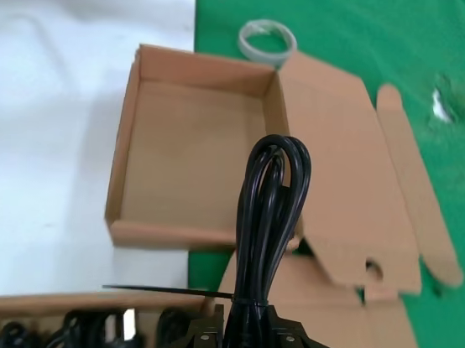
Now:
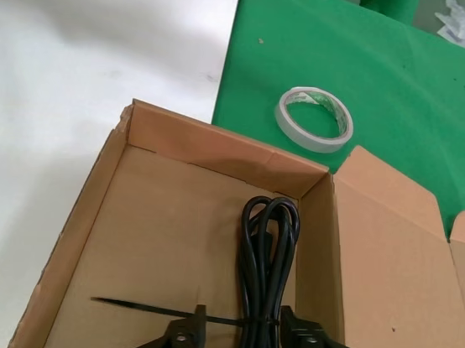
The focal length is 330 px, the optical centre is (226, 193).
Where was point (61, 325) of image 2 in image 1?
[130, 179]
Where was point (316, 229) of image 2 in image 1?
[274, 108]
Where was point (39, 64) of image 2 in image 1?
[66, 39]
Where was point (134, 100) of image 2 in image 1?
[140, 44]
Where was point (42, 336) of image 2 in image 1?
[123, 180]
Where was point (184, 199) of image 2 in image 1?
[185, 107]
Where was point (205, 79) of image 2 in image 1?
[182, 28]
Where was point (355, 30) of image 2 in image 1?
out of view
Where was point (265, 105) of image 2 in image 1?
[230, 39]
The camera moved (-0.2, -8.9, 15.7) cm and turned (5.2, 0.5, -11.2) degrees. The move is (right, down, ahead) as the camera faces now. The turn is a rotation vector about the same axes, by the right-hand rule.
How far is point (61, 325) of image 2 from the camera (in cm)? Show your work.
Match in image 1: (130, 179)
Lens distortion: small
With the camera's turn undone = (130, 179) rotated by (-5.2, -0.5, 11.2) degrees = (129, 190)
Disparity in y = 190 − 325 = -135 px
Pixels from centre = 190 − 193 = -3 px
Depth = (focal length × move down − pixels from centre × move ahead) / disparity = (330 × (-8.9) − (-3) × 15.7) / (-135) = (-2937 − (-47.1)) / (-135) = -2889.9 / (-135) = 21.4 cm
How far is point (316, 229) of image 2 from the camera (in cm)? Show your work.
Match in image 1: (274, 108)
Lens distortion: small
With the camera's turn undone = (274, 108) rotated by (-5.2, -0.5, 11.2) degrees = (283, 150)
Disparity in y = 150 − 229 = -79 px
Pixels from centre = 150 − 193 = -43 px
Depth = (focal length × move down − pixels from centre × move ahead) / disparity = (330 × (-8.9) − (-43) × 15.7) / (-79) = (-2937 − (-675.1)) / (-79) = -2261.9 / (-79) = 28.6 cm
